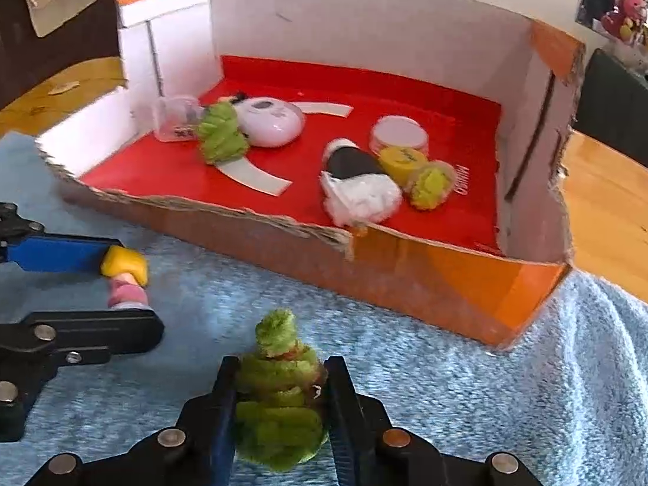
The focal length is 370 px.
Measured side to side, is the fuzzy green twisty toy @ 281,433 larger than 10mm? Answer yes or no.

Yes

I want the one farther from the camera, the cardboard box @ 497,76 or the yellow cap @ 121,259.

The cardboard box

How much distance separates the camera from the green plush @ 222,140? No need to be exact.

202mm

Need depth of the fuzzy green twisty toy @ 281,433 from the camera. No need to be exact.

89mm

